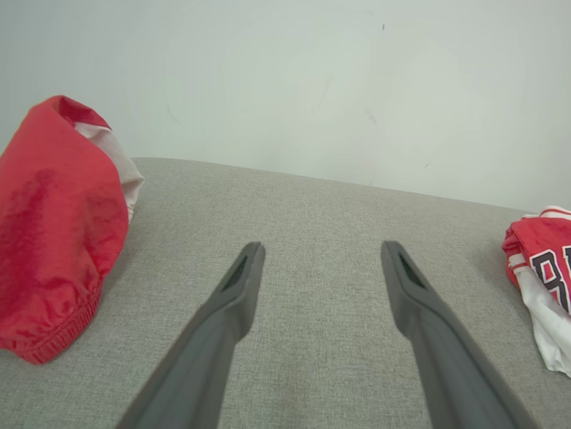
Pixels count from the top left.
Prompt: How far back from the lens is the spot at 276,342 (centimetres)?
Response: about 20.1 cm

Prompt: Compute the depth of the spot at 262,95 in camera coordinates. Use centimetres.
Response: about 58.8 cm

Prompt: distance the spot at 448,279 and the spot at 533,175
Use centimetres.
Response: about 61.3 cm

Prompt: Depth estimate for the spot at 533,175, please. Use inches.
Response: about 25.6 in

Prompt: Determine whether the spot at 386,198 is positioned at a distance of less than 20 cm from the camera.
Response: no

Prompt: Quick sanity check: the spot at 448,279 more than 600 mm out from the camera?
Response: no

